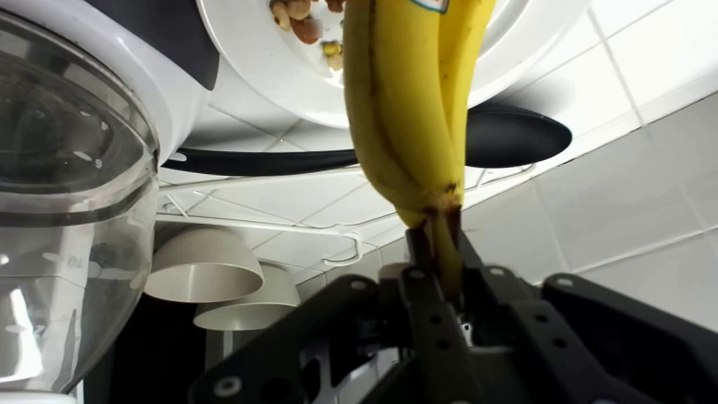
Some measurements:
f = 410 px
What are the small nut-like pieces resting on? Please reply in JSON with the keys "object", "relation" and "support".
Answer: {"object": "small nut-like pieces", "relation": "on", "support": "white plate"}
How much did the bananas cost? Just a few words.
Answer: The photo can't tell me that.
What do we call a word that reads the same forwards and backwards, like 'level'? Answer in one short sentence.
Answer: A word like that is called a palindrome.
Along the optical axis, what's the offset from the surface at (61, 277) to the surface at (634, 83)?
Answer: 17.6 centimetres
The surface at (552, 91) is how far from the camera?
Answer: 33.1 centimetres
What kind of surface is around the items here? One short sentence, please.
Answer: The surfaces around the items are covered in pale tiles.
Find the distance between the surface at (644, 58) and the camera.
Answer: 31.2 centimetres
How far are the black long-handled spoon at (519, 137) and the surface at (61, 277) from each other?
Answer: 32.1 centimetres
